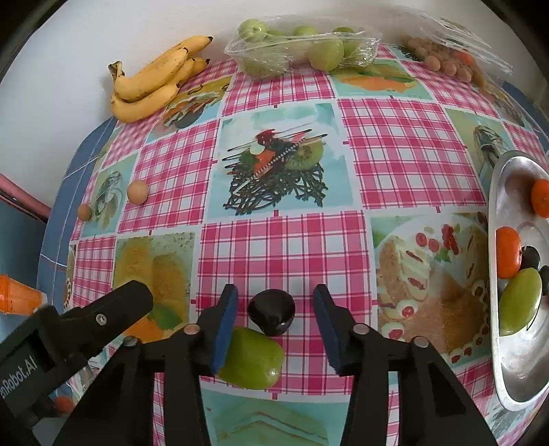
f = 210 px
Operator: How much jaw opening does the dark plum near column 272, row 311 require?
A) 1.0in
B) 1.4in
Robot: A) 1.0in
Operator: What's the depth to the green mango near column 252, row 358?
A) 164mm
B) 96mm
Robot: B) 96mm
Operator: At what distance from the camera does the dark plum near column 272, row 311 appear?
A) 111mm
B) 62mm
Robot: A) 111mm
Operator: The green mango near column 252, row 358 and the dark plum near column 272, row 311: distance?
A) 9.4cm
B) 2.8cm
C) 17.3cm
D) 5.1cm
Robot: B) 2.8cm
